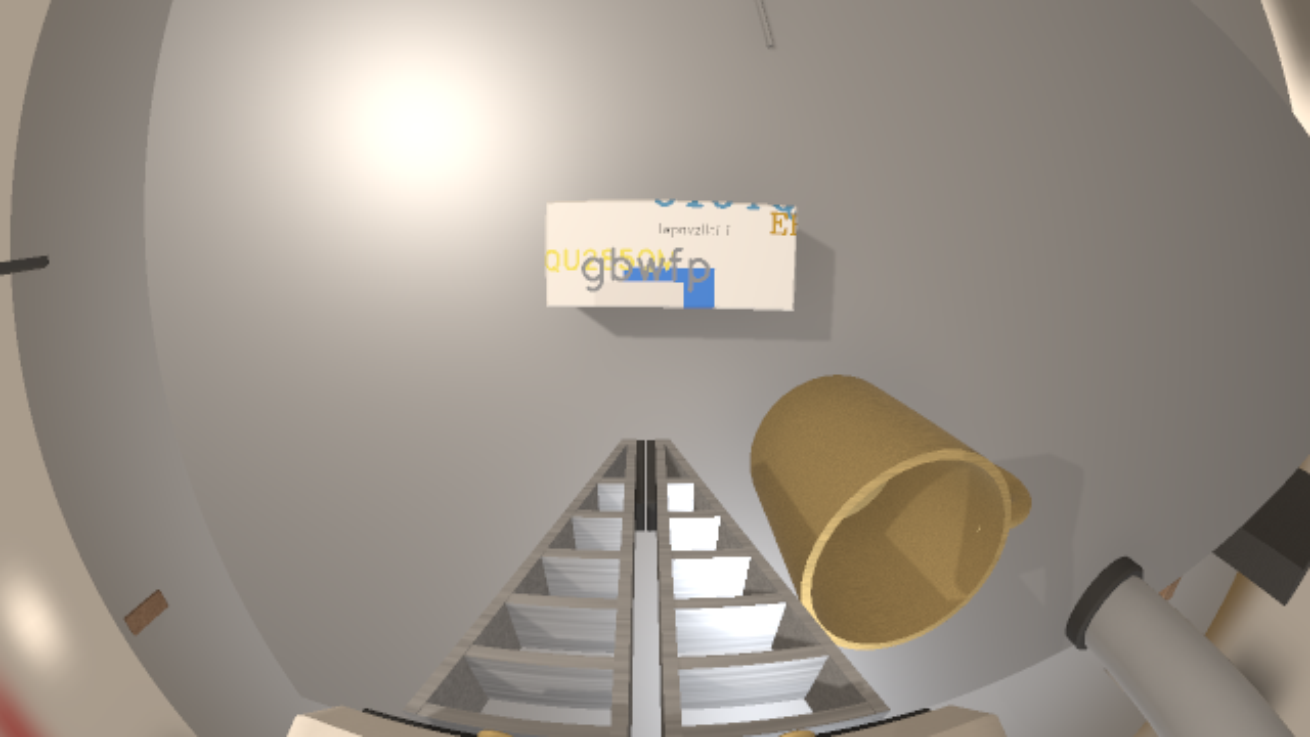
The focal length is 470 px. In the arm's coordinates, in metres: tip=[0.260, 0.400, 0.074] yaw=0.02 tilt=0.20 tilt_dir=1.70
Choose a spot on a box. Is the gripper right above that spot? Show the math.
Box: pixel (670, 254)
Where the gripper would land: (650, 386)
Error right in the image ≈ 0.006 m
Error up in the image ≈ 0.054 m
Image right, in the arm's axes = (cos(yaw), sin(yaw)) = (cos(0.02), sin(0.02)) = (1.000, 0.020)
Image up, in the arm's axes = (-sin(yaw), cos(yaw)) = (-0.020, 1.000)
Move = error right × image right + error up × image up = 0.006 × (1.000, 0.020) + 0.054 × (-0.020, 1.000) = (0.005, 0.054) m
Target = tip + move = (0.260, 0.400) + (0.005, 0.054) = (0.265, 0.454) m
Distance to move = √(0.005² + 0.054²) = 0.054 m
Lined up (within 0.02 m)? 0.054 ≥ 0.02, so no
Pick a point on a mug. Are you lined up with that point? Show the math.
Mug: pixel (897, 529)
Where the gripper would land: (650, 386)
Error right in the image ≈ 0.108 m
Error up in the image ≈ -0.056 m
Image right, in the arm's axes = (cos(yaw), sin(yaw)) = (cos(0.02), sin(0.02)) = (1.000, 0.020)
Image up, in the arm's axes = (-sin(yaw), cos(yaw)) = (-0.020, 1.000)
Move = error right × image right + error up × image up = 0.108 × (1.000, 0.020) + (-0.056) × (-0.020, 1.000) = (0.109, -0.054) m
Target = tip + move = (0.260, 0.400) + (0.109, -0.054) = (0.369, 0.346) m
Distance to move = √(0.109² + (-0.054)²) = 0.122 m
Lined up (within 0.02 m)? 0.122 ≥ 0.02, so no
